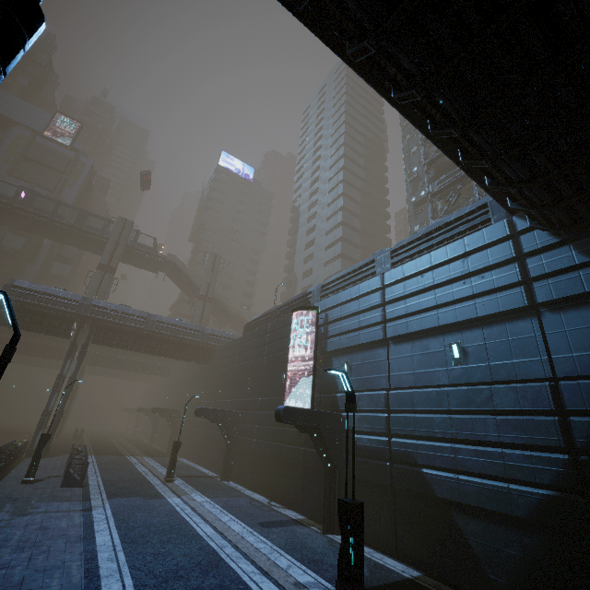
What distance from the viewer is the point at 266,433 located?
66.0 feet

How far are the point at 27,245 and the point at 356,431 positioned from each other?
187 ft

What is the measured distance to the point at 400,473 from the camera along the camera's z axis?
1147 centimetres

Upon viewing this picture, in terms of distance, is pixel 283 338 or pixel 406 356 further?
pixel 283 338

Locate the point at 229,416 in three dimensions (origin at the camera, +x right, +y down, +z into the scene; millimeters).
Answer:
(-5268, 9689, 23578)

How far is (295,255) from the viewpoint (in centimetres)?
5647

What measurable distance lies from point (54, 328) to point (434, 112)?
110ft

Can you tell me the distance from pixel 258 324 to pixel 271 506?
47.2 ft

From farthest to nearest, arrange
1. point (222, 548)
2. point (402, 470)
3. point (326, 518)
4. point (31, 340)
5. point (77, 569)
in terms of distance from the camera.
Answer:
point (31, 340), point (326, 518), point (402, 470), point (222, 548), point (77, 569)

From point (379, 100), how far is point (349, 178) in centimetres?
3135

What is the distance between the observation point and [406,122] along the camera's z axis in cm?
4100

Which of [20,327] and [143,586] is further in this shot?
[20,327]

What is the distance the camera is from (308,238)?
178 ft

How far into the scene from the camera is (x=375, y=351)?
48.0 feet

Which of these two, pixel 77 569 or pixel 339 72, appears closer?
pixel 77 569

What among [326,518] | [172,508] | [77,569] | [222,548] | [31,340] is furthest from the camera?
[31,340]

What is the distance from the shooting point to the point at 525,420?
8.77m

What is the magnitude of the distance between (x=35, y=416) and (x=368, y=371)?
8394 cm

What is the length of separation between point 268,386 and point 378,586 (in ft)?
46.9

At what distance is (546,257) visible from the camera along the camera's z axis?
9594 mm

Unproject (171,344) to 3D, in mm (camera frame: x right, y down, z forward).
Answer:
(-13533, 5423, 32438)

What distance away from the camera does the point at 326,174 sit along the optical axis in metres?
55.8

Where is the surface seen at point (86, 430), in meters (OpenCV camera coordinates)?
(-43.86, 28.37, 61.97)
